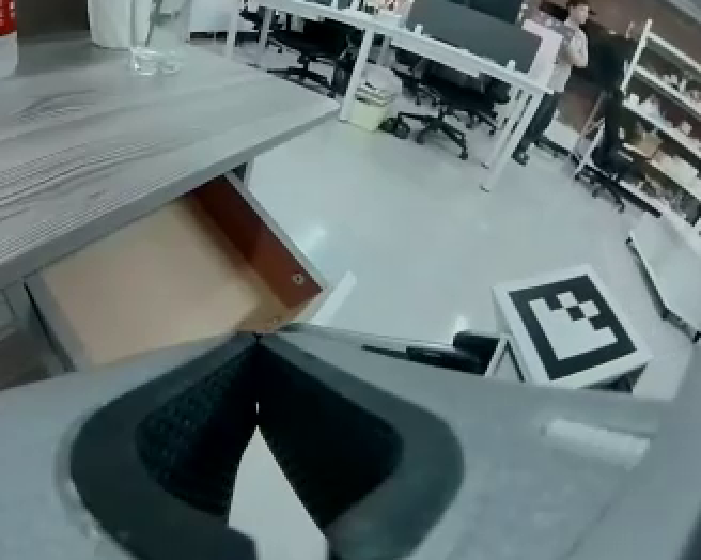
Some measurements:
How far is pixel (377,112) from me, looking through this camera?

2.27 meters

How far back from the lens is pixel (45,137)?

0.11 meters

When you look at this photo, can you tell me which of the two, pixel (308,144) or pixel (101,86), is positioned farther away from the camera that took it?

Pixel (308,144)

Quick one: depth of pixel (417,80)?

2.39 meters

